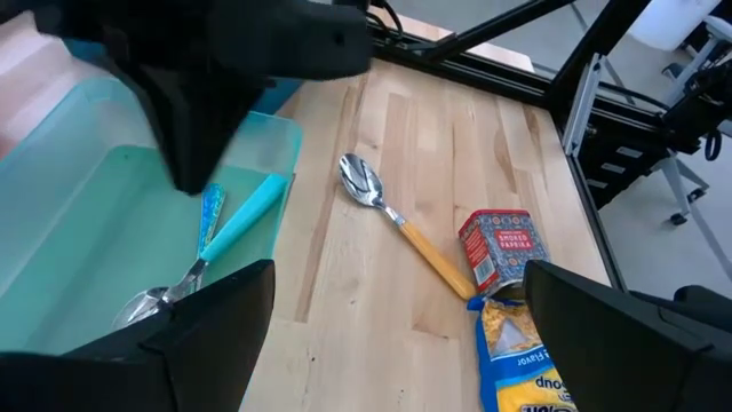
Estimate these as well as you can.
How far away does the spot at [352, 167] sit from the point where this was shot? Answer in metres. 0.38
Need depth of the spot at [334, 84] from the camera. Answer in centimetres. 51
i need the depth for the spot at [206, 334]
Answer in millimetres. 69
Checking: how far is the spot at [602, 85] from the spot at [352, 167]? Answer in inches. 23
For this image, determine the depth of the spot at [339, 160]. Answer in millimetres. 417
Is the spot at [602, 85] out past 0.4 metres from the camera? Yes.
